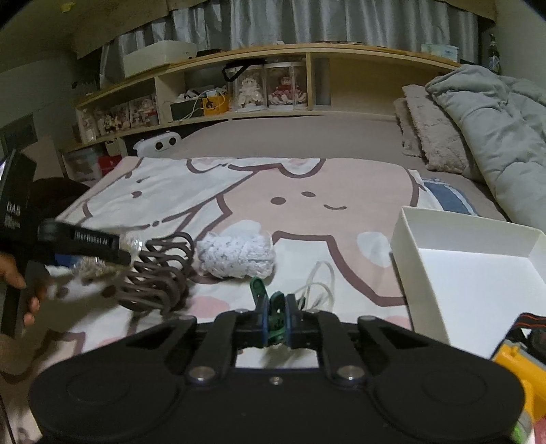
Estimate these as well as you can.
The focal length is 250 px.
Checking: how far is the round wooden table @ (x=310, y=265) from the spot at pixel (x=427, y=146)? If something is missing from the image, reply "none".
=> none
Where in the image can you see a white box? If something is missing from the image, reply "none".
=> (x=477, y=273)
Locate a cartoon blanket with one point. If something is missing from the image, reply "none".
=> (x=306, y=192)
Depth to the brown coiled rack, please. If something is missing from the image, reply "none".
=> 8.3 inches
